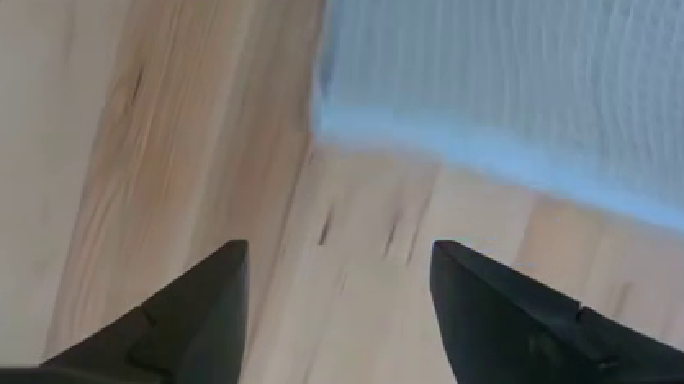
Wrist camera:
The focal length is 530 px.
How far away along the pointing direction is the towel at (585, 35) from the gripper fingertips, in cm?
~11 centimetres.
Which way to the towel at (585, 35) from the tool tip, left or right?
Right.
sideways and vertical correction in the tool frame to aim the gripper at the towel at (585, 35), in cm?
10 centimetres right; 3 centimetres up.
